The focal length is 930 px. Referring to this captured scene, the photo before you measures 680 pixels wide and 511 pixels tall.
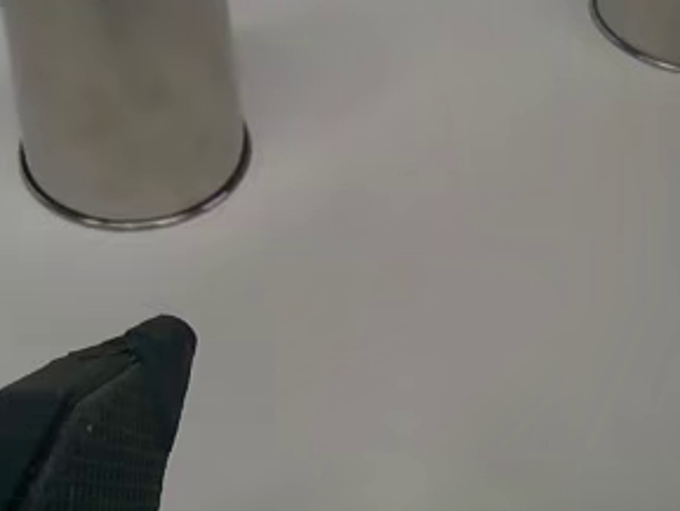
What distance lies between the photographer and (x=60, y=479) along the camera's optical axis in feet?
0.232

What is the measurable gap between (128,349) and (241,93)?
7.22 inches

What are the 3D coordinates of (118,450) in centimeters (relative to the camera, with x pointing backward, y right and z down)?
(-8.2, -1.9, 1.7)

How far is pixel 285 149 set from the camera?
25.3 cm

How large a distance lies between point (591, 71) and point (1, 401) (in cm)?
24.2

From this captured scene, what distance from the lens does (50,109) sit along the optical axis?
0.217 meters

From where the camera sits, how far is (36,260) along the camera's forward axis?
0.738 feet

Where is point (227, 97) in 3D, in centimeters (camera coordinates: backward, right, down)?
(-23.2, -2.7, -3.9)

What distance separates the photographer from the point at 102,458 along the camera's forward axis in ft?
0.257

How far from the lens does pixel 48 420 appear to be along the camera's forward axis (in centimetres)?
7.4

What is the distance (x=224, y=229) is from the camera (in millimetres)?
234

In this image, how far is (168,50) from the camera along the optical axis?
20.9 centimetres

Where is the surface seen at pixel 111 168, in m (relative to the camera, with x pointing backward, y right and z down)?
(-0.225, -0.053, -0.020)

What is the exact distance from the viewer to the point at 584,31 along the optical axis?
29.7cm
